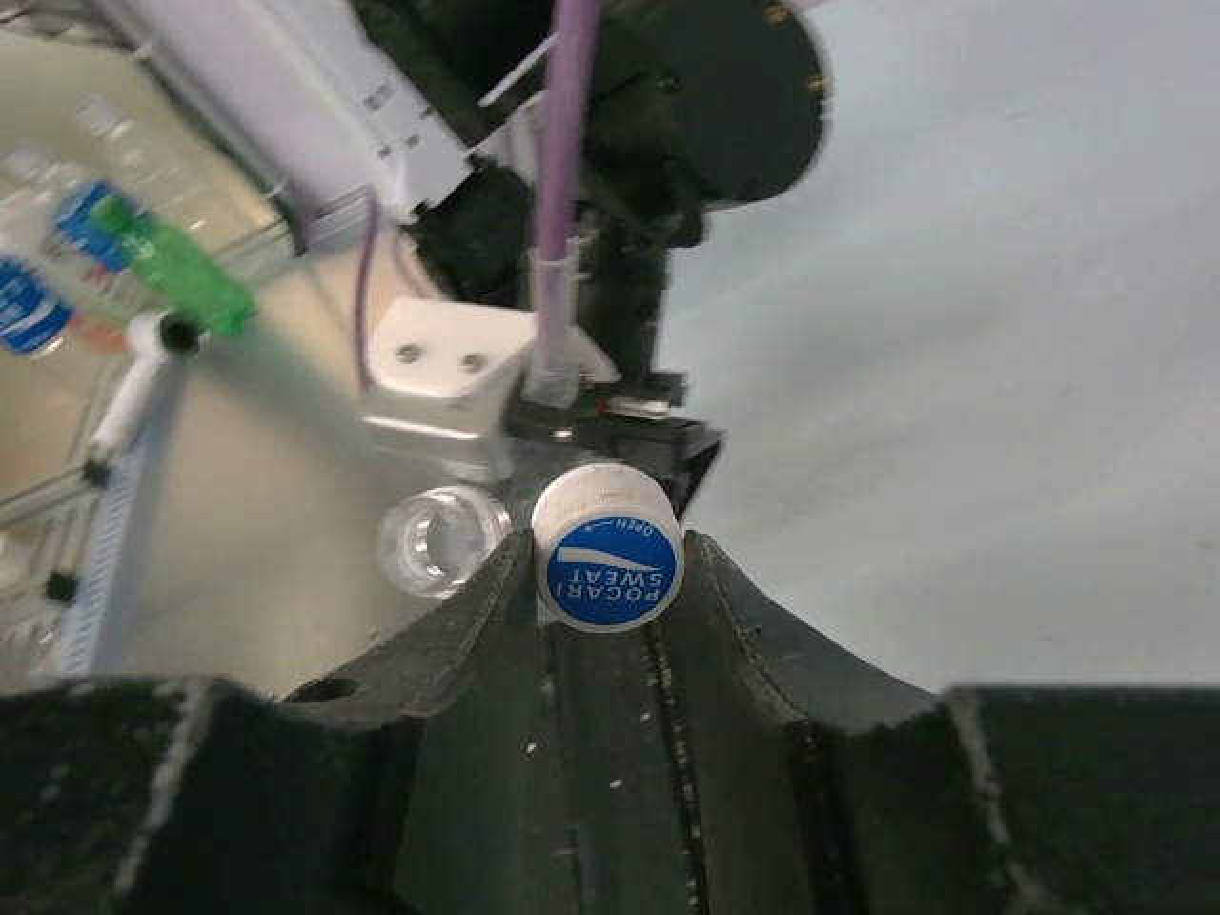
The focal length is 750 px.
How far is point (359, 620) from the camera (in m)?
0.520
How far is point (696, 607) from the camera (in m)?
0.107
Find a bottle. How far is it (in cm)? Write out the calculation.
Position in the image: (176, 267)
Edges: (149, 287), (191, 240)
Apparent size = √((191 − 149)² + (287 − 240)²) = 63 px
Actual size ≈ 6.1 cm
Depth = focal length × actual size ÷ apparent size = 750 × 6.1 ÷ 63 = 72.6 cm
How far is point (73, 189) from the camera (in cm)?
69.3
